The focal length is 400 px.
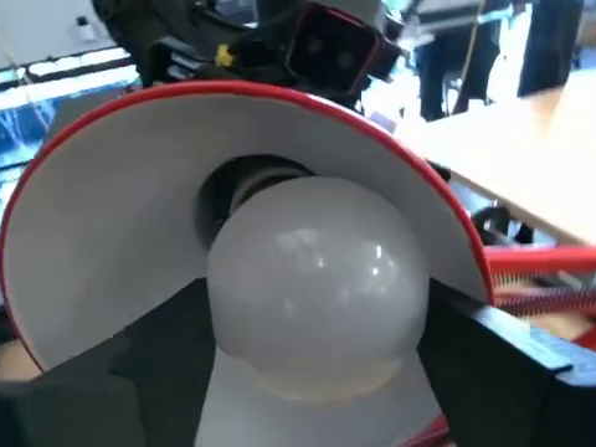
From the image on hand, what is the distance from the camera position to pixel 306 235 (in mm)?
91

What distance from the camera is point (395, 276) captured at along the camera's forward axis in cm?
9.1

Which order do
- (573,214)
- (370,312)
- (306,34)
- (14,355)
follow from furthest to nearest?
(573,214) → (14,355) → (306,34) → (370,312)

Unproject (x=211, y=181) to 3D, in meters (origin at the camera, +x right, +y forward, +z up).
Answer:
(-0.031, 0.143, 0.015)

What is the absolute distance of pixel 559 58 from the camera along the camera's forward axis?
1.211 m

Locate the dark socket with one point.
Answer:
(246,186)

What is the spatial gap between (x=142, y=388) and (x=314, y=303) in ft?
0.129

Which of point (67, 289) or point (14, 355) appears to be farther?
point (14, 355)

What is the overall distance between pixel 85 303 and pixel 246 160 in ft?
0.234

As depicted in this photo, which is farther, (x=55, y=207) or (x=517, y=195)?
(x=517, y=195)

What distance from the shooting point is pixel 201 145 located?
0.118 m

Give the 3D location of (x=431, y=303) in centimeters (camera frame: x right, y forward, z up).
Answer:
(3.0, 9.3, -1.8)

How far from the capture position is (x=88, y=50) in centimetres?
249.3

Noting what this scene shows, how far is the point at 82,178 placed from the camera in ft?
0.345

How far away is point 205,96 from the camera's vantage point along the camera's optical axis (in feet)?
0.292

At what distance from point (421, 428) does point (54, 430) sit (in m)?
0.101

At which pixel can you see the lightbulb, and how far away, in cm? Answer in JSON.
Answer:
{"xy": [317, 292], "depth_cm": 8.7}

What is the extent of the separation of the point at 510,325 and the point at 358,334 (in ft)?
0.096

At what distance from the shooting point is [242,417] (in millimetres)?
128
